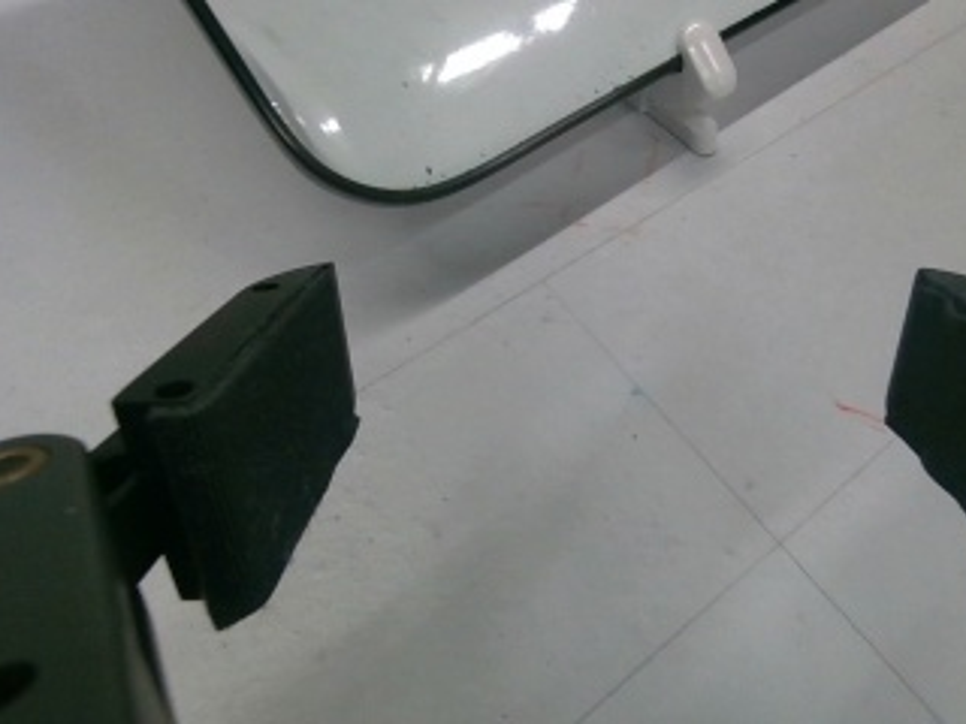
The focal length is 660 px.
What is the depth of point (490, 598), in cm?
14.4
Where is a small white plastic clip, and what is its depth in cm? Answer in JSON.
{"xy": [677, 101], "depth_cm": 20.2}
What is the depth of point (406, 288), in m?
0.184
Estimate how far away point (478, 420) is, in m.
0.165
